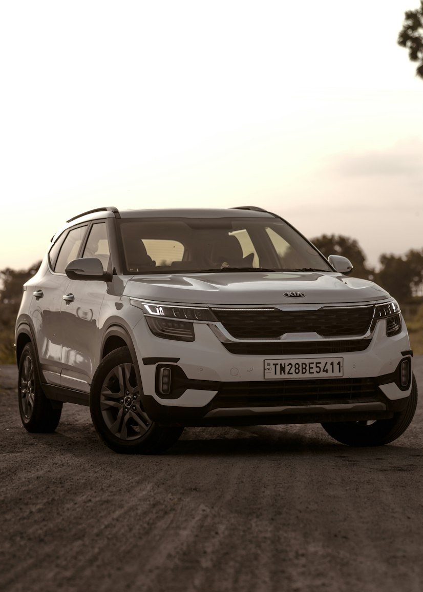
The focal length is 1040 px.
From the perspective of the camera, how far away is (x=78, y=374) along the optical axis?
8.50m

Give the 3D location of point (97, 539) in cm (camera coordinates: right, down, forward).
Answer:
(-53, 112, 478)

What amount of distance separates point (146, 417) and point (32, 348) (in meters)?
2.59

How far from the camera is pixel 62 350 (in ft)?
29.2

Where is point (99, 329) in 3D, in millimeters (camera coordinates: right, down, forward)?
(-869, 255, 8022)

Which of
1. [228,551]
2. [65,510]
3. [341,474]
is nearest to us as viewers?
[228,551]

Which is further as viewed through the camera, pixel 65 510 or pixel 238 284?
pixel 238 284

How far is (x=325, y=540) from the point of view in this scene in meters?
4.73

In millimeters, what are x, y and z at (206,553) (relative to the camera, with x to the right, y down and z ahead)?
(-23, 1120, 4518)

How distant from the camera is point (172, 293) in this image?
7.39 meters

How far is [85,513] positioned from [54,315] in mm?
3985

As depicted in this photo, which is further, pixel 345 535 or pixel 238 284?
pixel 238 284

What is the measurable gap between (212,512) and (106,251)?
145 inches

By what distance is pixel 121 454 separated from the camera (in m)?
7.60

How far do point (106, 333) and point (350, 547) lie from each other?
11.9ft

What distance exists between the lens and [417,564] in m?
4.36

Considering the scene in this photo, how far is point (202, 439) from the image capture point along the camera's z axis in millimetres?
8905

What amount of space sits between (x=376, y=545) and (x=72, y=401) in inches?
175

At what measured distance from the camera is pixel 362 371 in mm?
7460

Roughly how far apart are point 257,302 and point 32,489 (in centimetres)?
214

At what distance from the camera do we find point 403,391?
773 cm

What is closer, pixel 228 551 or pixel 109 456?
pixel 228 551

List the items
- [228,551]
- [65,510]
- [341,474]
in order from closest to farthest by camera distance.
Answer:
1. [228,551]
2. [65,510]
3. [341,474]
